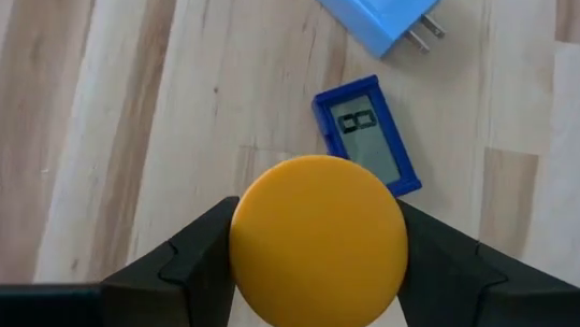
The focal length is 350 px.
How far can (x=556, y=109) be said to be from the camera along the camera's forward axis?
203 millimetres

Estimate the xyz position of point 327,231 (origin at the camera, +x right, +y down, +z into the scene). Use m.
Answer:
(0.009, 0.016, 0.082)

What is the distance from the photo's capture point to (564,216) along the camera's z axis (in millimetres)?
195

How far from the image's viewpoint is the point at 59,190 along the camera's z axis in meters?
0.17

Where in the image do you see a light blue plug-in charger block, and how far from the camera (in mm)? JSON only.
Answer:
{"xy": [382, 1], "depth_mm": 173}

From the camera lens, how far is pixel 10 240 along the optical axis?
170 mm

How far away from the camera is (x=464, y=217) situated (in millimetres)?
191

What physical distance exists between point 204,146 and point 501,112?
6.57 inches

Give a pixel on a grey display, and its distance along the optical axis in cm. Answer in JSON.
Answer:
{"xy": [367, 133], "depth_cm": 18.0}

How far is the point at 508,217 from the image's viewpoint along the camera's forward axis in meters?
0.19

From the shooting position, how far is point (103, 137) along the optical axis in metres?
0.18

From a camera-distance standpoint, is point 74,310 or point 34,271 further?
point 34,271

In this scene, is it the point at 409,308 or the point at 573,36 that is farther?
the point at 573,36

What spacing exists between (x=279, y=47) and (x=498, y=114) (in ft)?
0.42

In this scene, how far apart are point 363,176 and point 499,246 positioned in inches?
5.84

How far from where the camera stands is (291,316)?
0.08 metres

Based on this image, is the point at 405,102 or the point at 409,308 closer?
the point at 409,308

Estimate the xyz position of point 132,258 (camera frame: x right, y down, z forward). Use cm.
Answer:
(-8.0, 4.8, 17.4)

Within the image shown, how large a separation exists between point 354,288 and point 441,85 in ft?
0.51
